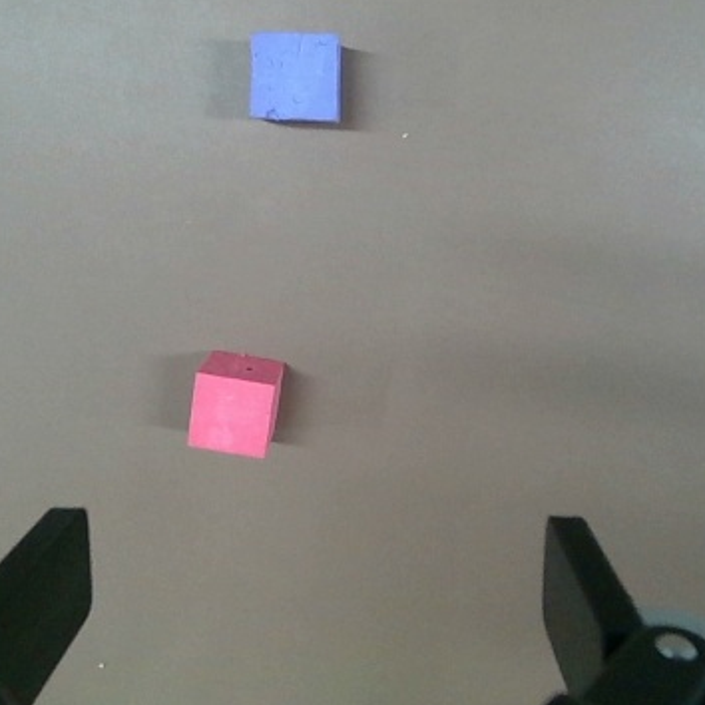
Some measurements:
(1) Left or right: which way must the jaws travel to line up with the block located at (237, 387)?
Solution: Left
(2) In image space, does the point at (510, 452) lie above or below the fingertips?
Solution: Above
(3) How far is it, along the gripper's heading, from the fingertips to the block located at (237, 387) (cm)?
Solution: 40.8 cm
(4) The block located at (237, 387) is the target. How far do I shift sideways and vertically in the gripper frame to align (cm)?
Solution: Left: 8.6 cm, down: 6.3 cm
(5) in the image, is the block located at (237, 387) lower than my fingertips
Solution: No
